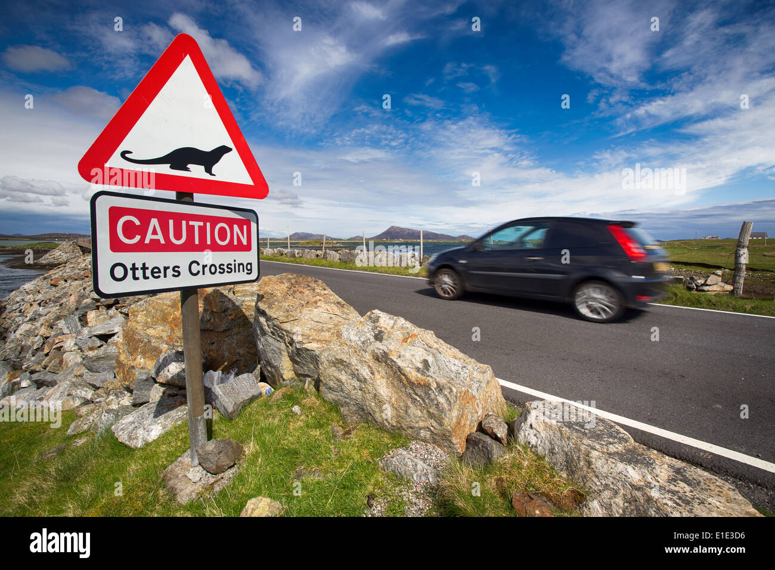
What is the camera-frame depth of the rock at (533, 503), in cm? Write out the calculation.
Opposite edges: (512, 505), (553, 506)
Actual span across the line of sight ≈ 21.6 cm
Apparent span = √((553 − 512)² + (506 − 505)²) = 41 px
Focal length ≈ 320 px
Depth = focal length × actual span ÷ apparent span = 320 × 21.6 ÷ 41 = 168.6 cm
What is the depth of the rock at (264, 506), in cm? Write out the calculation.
Opposite edges: (242, 509), (283, 508)
Actual span across the line of sight ≈ 22.2 cm
Apparent span = √((283 − 242)² + (509 − 508)²) = 41 px
Depth = focal length × actual span ÷ apparent span = 320 × 22.2 ÷ 41 = 173.3 cm
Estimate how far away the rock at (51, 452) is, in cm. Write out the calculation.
Opposite edges: (38, 459), (68, 444)
Actual span across the line of sight ≈ 35.1 cm
Apparent span = √((68 − 38)² + (459 − 444)²) = 34 px
Depth = focal length × actual span ÷ apparent span = 320 × 35.1 ÷ 34 = 330.4 cm
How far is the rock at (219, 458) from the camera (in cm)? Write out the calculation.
Opposite edges: (196, 452), (242, 452)
Actual span across the line of sight ≈ 31.5 cm
Apparent span = 242 − 196 = 46 px
Depth = focal length × actual span ÷ apparent span = 320 × 31.5 ÷ 46 = 219.1 cm
